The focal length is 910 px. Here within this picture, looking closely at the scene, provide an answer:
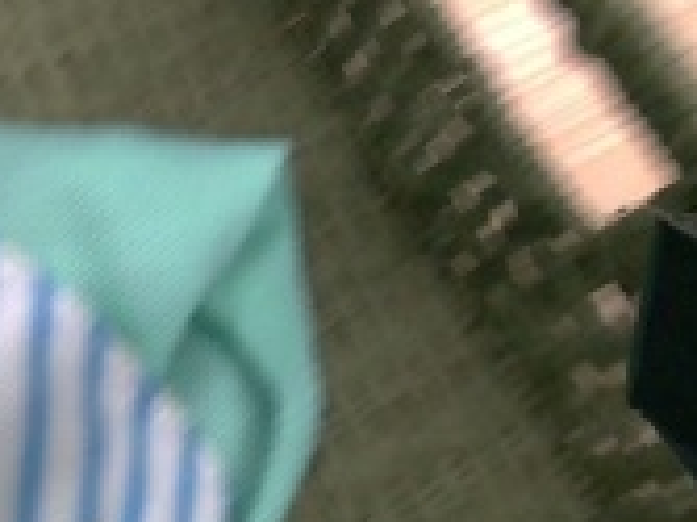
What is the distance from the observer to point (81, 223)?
0.21 metres

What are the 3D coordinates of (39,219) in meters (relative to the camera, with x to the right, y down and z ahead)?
(-0.074, -0.010, 0.209)

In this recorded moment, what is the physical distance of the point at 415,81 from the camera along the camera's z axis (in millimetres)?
216

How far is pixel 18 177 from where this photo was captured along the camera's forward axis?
0.21m

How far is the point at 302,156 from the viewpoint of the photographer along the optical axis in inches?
9.86

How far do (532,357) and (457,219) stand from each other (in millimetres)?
39

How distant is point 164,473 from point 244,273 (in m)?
0.05

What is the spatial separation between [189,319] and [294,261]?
0.104ft

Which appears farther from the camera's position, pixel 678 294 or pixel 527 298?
pixel 527 298

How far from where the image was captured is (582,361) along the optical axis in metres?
0.21

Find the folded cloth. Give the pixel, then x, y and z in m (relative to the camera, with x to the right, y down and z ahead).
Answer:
(56, 415), at (-0.066, 0.035, 0.200)

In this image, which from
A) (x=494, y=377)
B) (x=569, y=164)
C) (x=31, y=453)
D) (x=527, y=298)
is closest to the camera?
(x=31, y=453)

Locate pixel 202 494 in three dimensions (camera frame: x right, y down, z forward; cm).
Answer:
(-3.4, 5.4, 21.2)

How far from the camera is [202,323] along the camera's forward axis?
223 mm

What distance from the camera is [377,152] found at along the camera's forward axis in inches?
9.73

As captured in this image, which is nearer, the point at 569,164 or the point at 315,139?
the point at 315,139

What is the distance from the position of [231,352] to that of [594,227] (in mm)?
92

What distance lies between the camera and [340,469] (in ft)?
0.75
